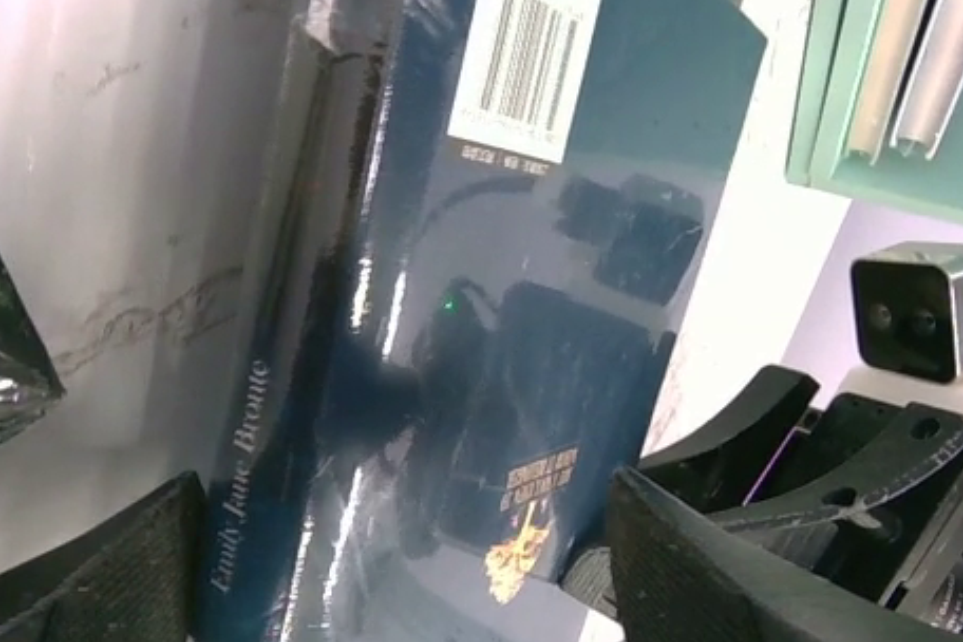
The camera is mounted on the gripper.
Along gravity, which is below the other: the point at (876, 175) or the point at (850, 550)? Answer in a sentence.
It's the point at (876, 175).

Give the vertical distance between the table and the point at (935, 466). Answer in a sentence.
Its height is 4.6 in.

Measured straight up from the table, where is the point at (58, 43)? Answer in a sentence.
It's 0.0 in up.

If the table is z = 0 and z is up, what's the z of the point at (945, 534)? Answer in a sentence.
Its height is 5.0 in.

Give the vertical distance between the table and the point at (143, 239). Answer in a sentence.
Its height is 0.0 in.

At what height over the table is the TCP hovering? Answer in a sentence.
The drop is 1.5 in.

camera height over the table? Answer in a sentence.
It's 4.1 in up.

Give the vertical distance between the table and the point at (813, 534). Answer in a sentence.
It's 3.8 in up.

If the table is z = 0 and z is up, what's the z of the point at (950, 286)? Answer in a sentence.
It's 4.0 in up.

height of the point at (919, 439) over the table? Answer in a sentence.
It's 4.4 in up.

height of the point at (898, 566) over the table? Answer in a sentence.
It's 4.7 in up.

